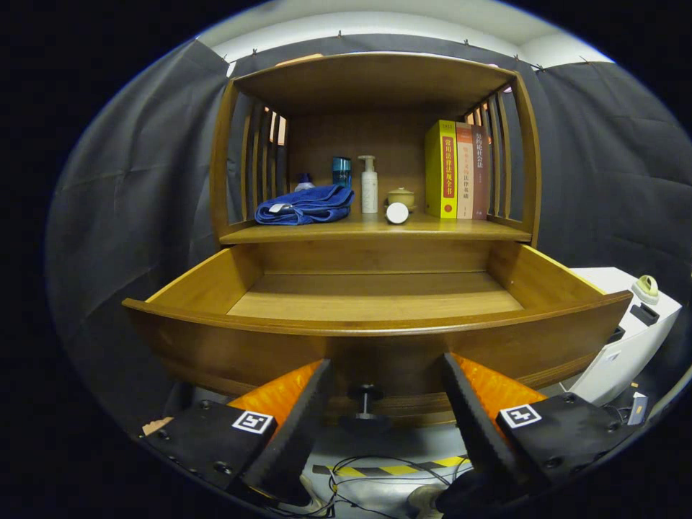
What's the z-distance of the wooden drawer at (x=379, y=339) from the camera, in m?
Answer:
0.135m
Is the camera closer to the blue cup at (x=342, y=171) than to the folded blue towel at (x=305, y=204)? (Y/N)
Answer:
N
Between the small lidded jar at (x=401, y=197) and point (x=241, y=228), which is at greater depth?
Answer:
The small lidded jar at (x=401, y=197)
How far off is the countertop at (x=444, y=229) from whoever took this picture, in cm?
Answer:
34.4cm
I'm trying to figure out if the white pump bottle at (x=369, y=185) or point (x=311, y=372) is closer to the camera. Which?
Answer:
Point (x=311, y=372)
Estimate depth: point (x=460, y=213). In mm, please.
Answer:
491mm
